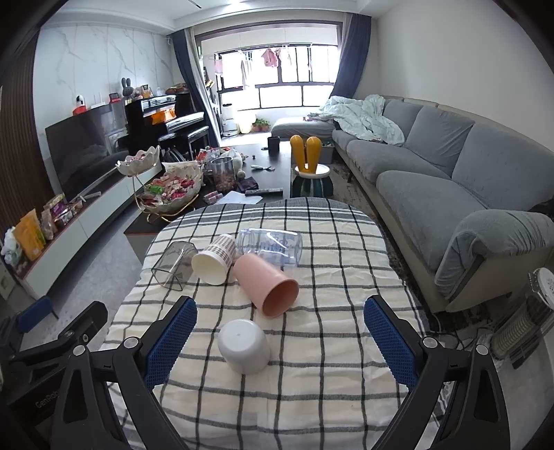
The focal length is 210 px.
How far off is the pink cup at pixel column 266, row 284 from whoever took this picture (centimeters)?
~30 centimeters.

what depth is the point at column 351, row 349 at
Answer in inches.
~11 inches.

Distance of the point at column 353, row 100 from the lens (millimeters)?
~2134 millimeters.

